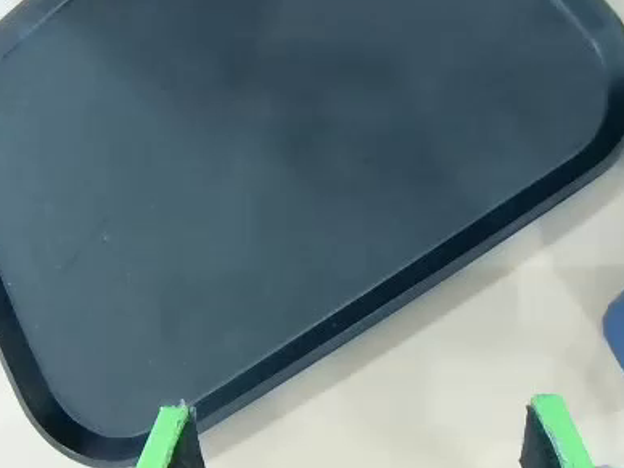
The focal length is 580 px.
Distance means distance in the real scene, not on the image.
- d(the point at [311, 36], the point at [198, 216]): 10.1 cm
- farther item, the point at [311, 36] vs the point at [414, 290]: the point at [311, 36]
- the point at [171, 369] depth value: 25.9 cm
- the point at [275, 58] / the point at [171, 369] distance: 15.4 cm
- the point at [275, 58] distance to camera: 27.3 cm
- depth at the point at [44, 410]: 26.1 cm
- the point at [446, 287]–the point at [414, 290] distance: 2.1 cm
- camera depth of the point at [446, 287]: 24.5 cm
